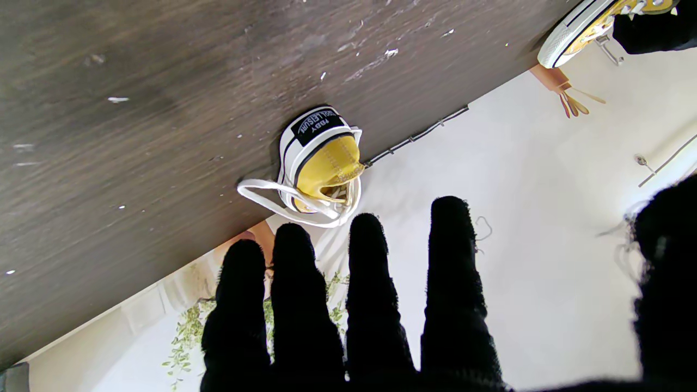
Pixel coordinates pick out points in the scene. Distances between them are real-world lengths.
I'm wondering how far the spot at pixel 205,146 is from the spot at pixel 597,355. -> 61.5 centimetres
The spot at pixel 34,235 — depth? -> 18.7 centimetres
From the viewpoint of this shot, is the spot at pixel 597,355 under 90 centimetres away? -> yes
